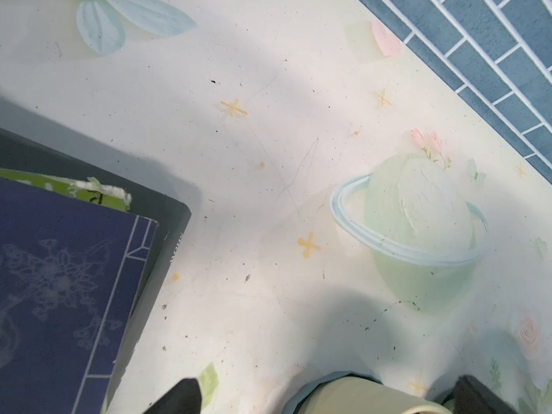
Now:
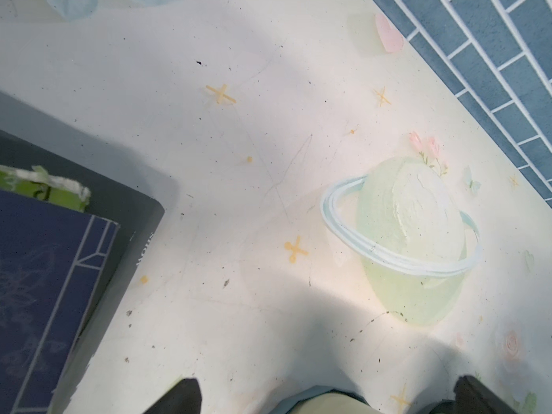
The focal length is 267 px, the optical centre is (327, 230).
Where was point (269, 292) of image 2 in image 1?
[286, 286]
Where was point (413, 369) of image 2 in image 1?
[429, 356]
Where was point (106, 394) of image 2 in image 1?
[148, 379]
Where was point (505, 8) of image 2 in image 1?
[497, 4]
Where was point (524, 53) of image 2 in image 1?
[520, 45]
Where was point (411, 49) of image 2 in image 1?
[409, 51]
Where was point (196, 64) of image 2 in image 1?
[211, 83]
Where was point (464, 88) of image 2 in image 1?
[463, 83]
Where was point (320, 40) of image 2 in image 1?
[321, 51]
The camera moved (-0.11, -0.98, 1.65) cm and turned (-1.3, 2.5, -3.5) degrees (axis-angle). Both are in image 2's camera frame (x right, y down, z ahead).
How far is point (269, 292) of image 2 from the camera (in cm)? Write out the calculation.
Match in image 1: (286, 286)
Lens distortion: small
Without the rotation = (286, 286) rotated by (1.3, -2.5, 3.5) degrees = (271, 277)
Parallax in y = 277 - 292 = -15 px
Pixels from centre = 277 - 230 = 47 px
Depth = (focal length * move down - pixels from centre * move ahead) / parallax = (267 * (-0.98) - 47 * 1.65) / (-15) = (-261.66 - 77.55) / (-15) = -339.21 / (-15) = 22.6 cm
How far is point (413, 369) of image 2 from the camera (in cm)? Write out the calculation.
Match in image 1: (429, 356)
Lens distortion: small, but non-square pixels can throw off triangulation
Estimated depth: about 28.7 cm
